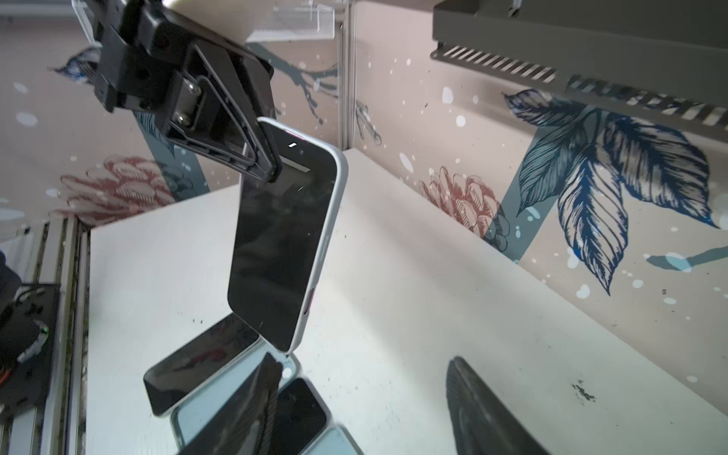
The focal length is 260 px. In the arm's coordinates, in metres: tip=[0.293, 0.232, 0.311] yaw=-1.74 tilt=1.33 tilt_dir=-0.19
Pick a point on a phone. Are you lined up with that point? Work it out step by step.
Phone: pixel (286, 214)
Where the gripper would land if lowered vertically: below the image
Offset right in the image ≈ -0.047 m
Offset up in the image ≈ 0.091 m
Image right, in the arm's axes = (cos(yaw), sin(yaw)) = (cos(-1.74), sin(-1.74)) = (-0.168, -0.986)
Image up, in the arm's axes = (-sin(yaw), cos(yaw)) = (0.986, -0.168)
Move = offset right × image right + offset up × image up = -0.047 × (-0.168, -0.986) + 0.091 × (0.986, -0.168) = (0.098, 0.031) m
Target = tip + move = (0.293, 0.232) + (0.098, 0.031) = (0.391, 0.263) m
Distance to move = √(0.098² + 0.031²) = 0.103 m
Lined up (within 0.02 m)? 0.103 ≥ 0.02, so no
